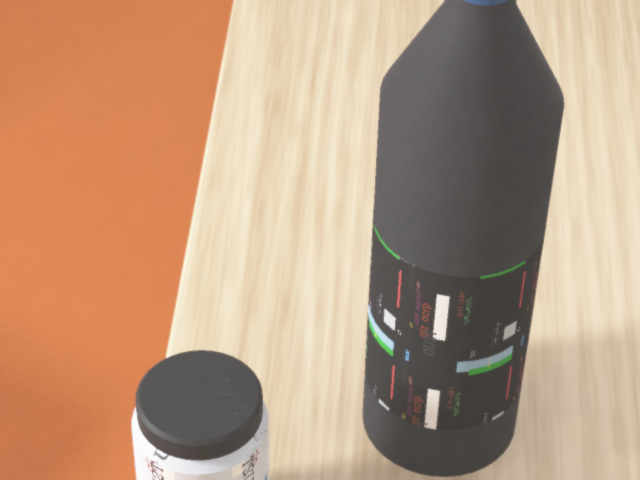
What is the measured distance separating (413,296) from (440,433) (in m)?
0.10

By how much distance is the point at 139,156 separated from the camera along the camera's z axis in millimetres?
2366

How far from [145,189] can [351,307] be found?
134.7cm

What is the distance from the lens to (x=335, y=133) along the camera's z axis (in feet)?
3.67

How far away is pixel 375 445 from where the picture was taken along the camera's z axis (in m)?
0.92

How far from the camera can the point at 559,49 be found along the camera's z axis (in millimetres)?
1195

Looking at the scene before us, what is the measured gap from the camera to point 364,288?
1.01m

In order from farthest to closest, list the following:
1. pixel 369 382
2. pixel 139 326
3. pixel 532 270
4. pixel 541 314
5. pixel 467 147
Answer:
pixel 139 326
pixel 541 314
pixel 369 382
pixel 532 270
pixel 467 147

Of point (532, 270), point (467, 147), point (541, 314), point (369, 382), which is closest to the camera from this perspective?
point (467, 147)

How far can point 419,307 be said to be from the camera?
81.8cm

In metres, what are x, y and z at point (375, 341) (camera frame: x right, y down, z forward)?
(0.030, 0.054, 0.866)

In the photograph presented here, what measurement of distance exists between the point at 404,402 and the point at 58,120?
1634 millimetres

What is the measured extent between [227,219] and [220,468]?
0.29m

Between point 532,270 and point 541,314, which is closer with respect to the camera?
point 532,270

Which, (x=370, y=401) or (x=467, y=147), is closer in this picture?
(x=467, y=147)

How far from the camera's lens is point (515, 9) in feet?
2.41

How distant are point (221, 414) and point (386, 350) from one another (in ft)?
0.36

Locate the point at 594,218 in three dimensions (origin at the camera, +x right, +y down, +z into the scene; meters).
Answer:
(0.179, -0.014, 1.061)

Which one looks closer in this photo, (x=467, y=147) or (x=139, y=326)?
(x=467, y=147)

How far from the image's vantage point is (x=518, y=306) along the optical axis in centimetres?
82.8

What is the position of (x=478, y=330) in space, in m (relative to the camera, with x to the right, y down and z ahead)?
(0.080, 0.046, 0.824)

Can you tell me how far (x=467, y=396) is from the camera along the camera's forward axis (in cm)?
85.8

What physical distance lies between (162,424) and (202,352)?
50 mm
